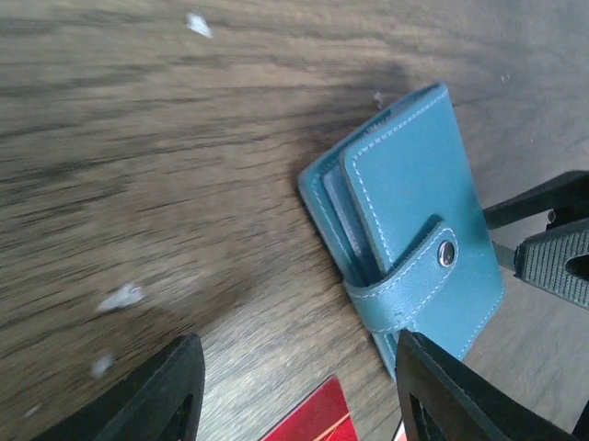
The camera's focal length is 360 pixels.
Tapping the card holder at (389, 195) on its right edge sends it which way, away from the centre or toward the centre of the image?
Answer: toward the centre
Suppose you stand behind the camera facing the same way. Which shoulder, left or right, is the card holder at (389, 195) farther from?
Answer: left
